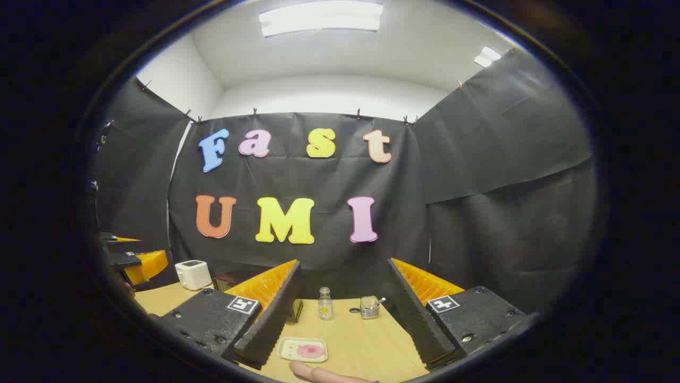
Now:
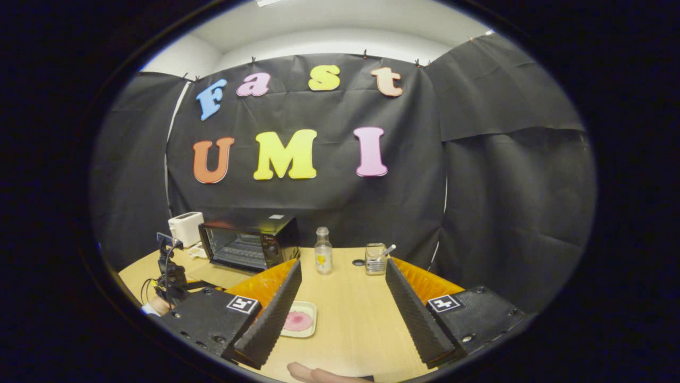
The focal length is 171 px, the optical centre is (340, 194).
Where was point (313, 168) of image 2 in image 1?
[311, 235]
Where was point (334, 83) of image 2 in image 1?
[330, 150]
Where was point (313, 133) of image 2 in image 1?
[311, 202]
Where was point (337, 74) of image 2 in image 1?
[332, 140]
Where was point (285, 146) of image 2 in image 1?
[284, 212]
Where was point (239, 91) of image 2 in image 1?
[241, 148]
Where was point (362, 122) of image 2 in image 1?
[355, 191]
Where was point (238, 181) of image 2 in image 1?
[240, 239]
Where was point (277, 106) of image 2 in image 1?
[277, 170]
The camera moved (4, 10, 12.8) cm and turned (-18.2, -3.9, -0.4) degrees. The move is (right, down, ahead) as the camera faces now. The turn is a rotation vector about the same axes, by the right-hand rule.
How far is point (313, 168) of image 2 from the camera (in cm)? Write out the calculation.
Match in image 1: (311, 235)
Lens distortion: too large to triangulate
Estimated depth ≈ 88.4 cm
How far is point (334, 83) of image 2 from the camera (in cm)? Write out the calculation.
Match in image 1: (330, 150)
Lens distortion: too large to triangulate
Estimated depth ≈ 83.4 cm
